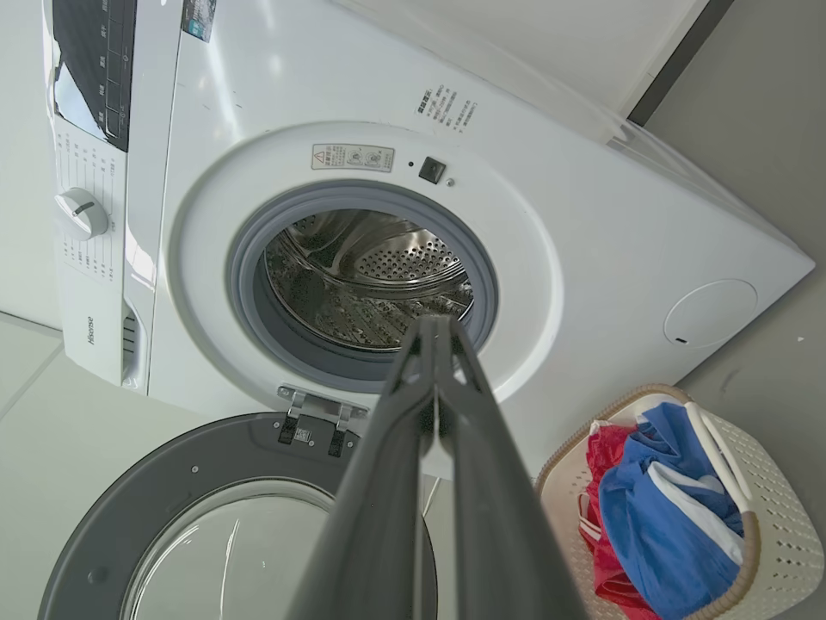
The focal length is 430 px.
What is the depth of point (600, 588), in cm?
48.3
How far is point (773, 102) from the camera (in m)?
0.642
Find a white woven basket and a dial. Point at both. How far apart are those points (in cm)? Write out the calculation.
White woven basket: pixel (779, 578), depth ≈ 35.5 cm
Dial: pixel (78, 212), depth ≈ 44.7 cm
Offset in the image plane ≈ 76.4 cm
Depth offset = 44.7 − 35.5 = 9.2 cm
Total distance = √(offset in the image plane² + depth offset²) = √(76.4² + 9.2²) = 77.0 cm
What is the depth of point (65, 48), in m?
0.365
